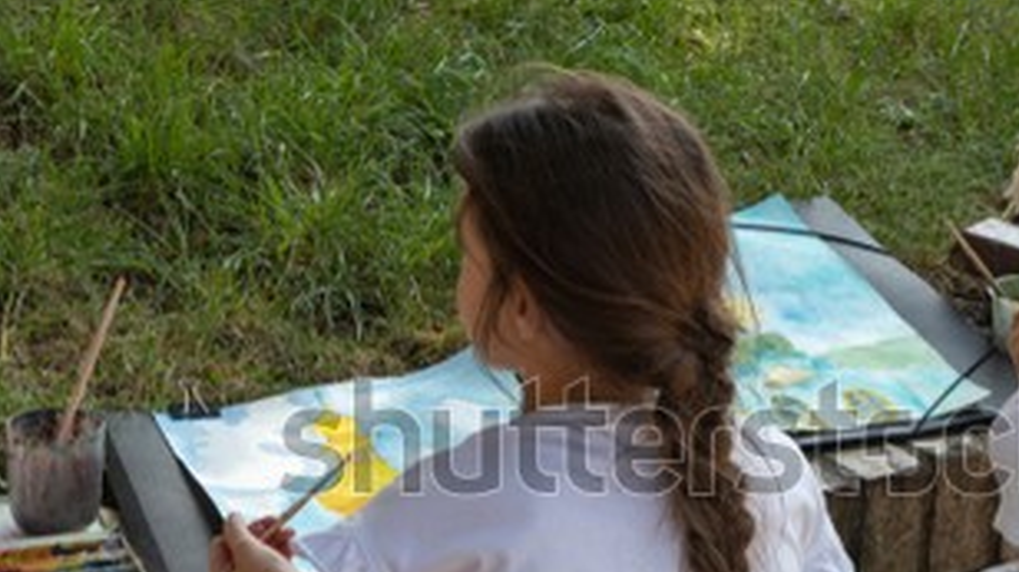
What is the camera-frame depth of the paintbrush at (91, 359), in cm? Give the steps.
Edge pixels: (121, 275), (60, 443)
Actual span across the view ≈ 19.2 cm
Span in pixels = √((121 - 60)² + (443 - 275)²) = 179 px
Focal length ≈ 2560 px
Depth = focal length × actual span / span in pixels = 2560 × 19.2 / 179 = 274.6 cm
